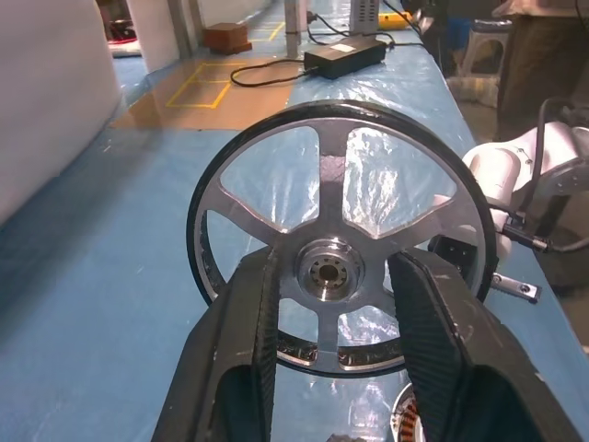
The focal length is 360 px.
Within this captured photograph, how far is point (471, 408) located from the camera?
0.061m

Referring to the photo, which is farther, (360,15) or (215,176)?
(360,15)

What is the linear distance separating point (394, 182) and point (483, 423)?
45.6cm

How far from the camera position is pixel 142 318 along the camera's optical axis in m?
0.369

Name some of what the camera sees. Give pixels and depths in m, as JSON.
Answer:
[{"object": "rotor", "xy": [336, 267], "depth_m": 0.097}]

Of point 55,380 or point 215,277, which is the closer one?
point 215,277

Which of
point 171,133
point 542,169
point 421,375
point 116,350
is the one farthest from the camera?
point 171,133

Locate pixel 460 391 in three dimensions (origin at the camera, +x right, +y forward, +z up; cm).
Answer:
(2.8, 6.1, -2.9)

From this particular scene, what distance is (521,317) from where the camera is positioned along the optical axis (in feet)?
1.083

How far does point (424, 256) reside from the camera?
0.276 ft

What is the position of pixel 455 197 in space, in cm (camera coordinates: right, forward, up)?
(4.1, 9.3, 0.7)

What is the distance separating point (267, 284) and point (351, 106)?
0.150 ft

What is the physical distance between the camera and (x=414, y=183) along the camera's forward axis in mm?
489

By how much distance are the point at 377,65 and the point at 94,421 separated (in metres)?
0.853

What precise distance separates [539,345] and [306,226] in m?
0.325

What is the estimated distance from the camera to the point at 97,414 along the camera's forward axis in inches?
11.75

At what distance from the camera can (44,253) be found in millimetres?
448

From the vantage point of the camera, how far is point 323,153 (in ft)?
0.301
